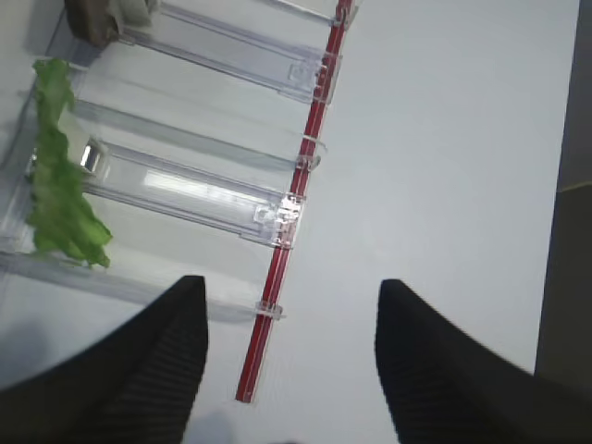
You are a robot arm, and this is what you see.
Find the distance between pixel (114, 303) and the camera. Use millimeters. Approximately 284 mm.
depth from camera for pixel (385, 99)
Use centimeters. Approximately 34.6 cm.
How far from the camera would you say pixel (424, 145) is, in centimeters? Approximately 34.6 cm.
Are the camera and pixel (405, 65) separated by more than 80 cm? No.
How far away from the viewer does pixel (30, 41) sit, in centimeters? Approximately 29.9 cm.
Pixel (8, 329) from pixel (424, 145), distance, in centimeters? Approximately 30.3 cm.
